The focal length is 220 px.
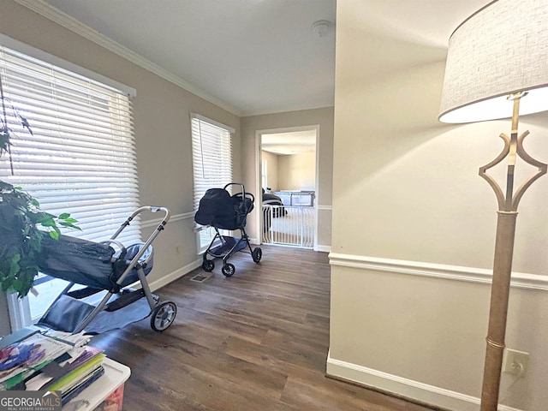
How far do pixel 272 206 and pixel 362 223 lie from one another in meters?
3.46

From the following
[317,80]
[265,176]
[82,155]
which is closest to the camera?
[82,155]

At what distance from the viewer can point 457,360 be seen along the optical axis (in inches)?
47.4

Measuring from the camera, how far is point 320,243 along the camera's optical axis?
13.5 ft

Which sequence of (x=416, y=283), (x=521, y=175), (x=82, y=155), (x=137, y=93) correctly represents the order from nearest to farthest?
1. (x=521, y=175)
2. (x=416, y=283)
3. (x=82, y=155)
4. (x=137, y=93)

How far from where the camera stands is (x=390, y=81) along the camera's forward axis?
1.19 metres

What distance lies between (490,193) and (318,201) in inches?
119

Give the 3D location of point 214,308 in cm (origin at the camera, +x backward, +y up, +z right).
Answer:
(-228, -107, -62)

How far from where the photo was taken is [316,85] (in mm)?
3078

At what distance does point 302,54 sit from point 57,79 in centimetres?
218

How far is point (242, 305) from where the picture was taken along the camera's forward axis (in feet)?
7.66

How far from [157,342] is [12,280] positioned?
1.17m

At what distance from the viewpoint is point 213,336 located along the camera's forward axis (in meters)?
1.88

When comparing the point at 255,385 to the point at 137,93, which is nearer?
the point at 255,385

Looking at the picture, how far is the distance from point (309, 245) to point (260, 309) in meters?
2.35

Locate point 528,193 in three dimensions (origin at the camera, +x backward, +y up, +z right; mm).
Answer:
(-1008, 53, 1169)

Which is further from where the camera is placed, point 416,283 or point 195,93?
point 195,93

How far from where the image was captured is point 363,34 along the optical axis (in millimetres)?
1207

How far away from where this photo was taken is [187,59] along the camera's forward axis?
2400mm

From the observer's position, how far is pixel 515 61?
61 centimetres

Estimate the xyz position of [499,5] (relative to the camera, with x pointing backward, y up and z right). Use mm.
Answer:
(-640, 583, 657)

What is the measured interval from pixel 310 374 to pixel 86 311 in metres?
1.72
